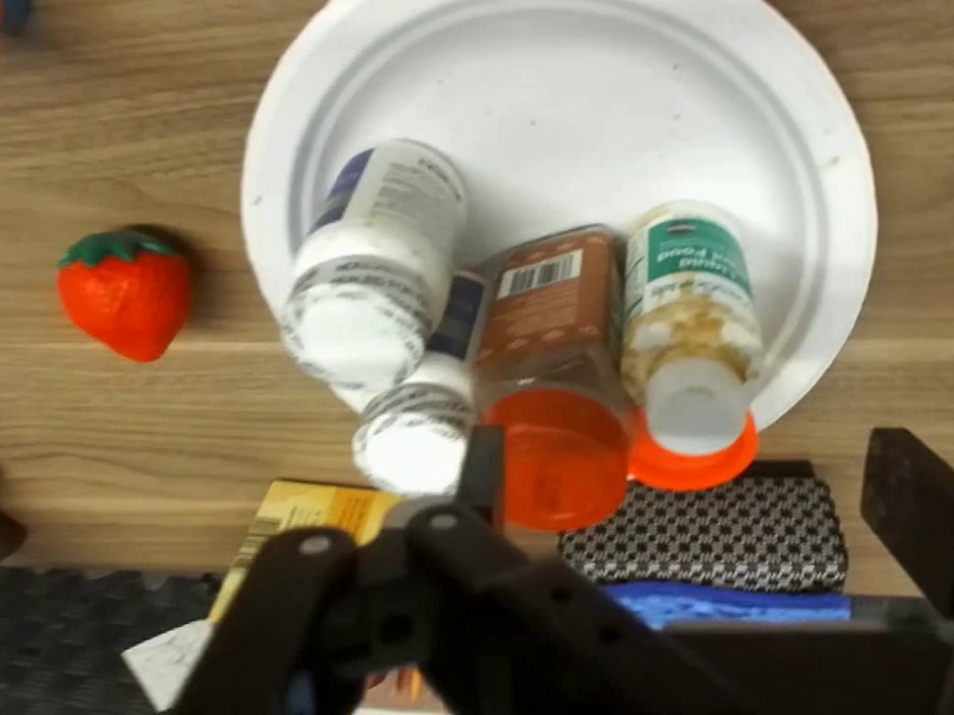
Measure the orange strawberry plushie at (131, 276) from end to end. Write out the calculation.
Real size ≈ 4.4 cm
Edge pixels: (94, 338), (156, 237)
Apparent size = sqrt((156 - 94)^2 + (338 - 237)^2) = 119 px
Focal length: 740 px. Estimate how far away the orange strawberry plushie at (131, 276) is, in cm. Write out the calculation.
Distance = focal length * real size / apparent size = 740 * 4.4 / 119 = 27.4 cm
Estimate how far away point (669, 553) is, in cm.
30.2
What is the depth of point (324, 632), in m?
0.097
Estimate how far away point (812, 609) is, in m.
0.291
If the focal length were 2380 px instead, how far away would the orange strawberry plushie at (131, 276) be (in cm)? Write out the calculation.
Distance = focal length * real size / apparent size = 2380 * 4.4 / 119 = 88.0 cm
